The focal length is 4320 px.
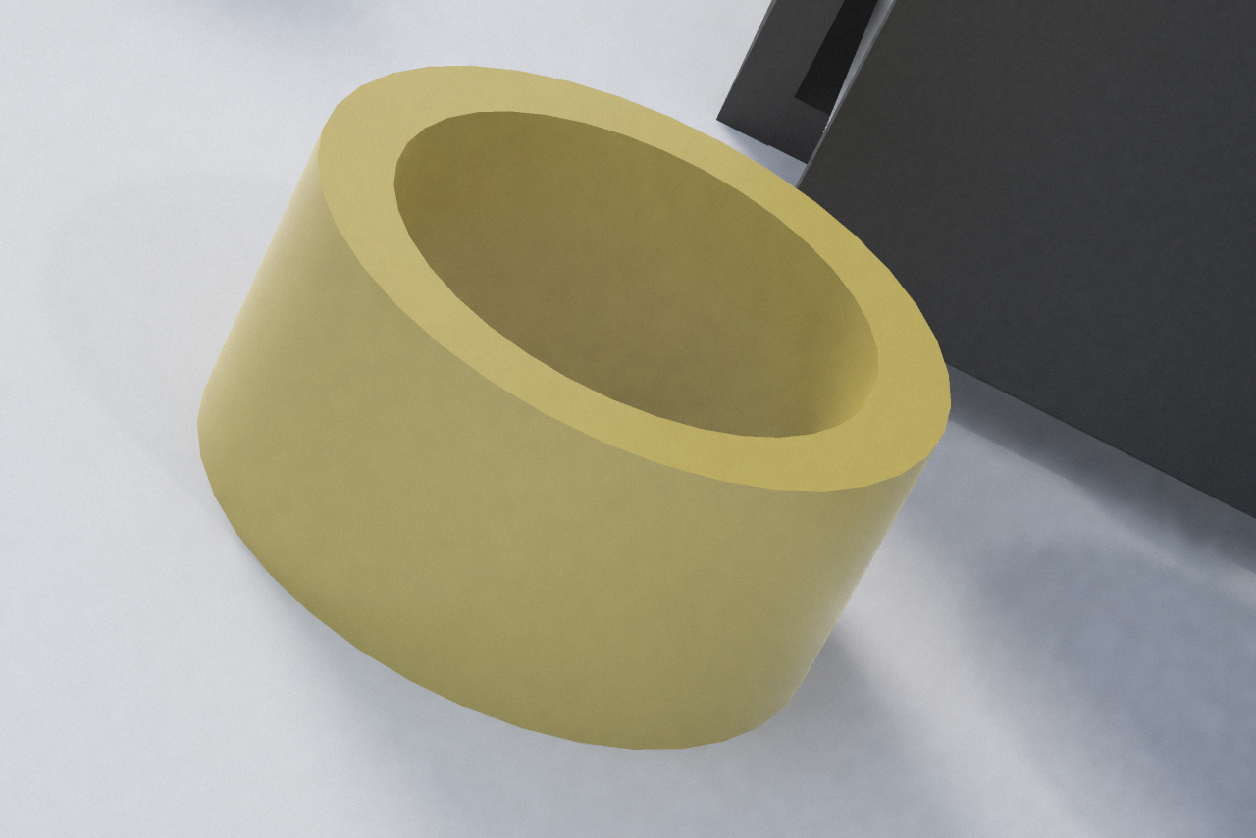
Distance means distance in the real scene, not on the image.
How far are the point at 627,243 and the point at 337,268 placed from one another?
79mm

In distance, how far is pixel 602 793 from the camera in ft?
1.96

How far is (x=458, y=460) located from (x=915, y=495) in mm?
136

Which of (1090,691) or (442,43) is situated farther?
(442,43)

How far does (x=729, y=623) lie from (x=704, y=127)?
192 mm

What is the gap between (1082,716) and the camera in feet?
2.19

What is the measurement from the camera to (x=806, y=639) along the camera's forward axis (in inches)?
24.32

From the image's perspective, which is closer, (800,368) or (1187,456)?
(800,368)

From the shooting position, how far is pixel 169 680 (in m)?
0.58

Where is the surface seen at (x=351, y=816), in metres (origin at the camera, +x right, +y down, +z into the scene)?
(-0.036, 0.053, 0.570)

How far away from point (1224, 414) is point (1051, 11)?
75 mm

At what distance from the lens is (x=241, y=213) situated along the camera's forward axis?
68.3 centimetres

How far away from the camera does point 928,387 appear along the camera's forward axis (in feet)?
2.06

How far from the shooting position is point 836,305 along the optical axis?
0.64 meters

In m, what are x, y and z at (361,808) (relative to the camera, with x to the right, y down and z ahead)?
(-0.035, 0.052, 0.572)

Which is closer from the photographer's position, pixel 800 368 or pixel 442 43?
pixel 800 368

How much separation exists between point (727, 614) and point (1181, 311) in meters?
0.14

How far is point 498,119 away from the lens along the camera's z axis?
64.1cm

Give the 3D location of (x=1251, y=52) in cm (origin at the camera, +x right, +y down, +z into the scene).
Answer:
(9.8, -5.8, 67.9)

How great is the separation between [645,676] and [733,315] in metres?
0.08

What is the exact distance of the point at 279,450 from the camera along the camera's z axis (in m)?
0.60
